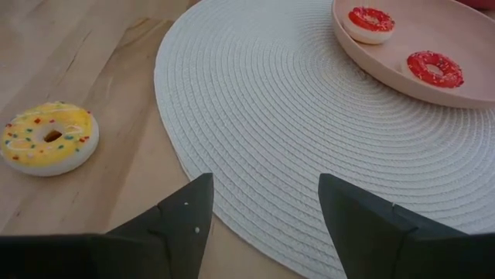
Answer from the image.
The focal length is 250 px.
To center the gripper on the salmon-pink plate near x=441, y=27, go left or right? right
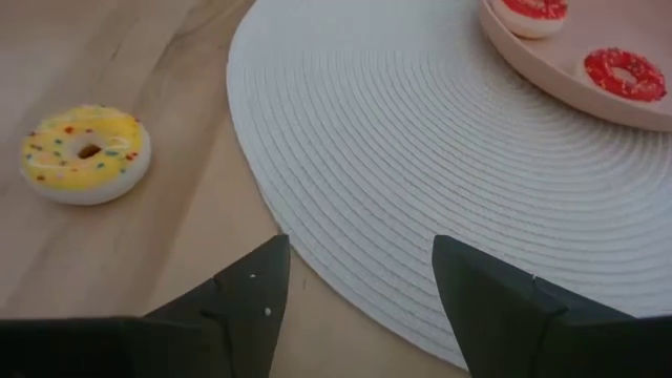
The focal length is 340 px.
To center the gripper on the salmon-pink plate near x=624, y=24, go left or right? right
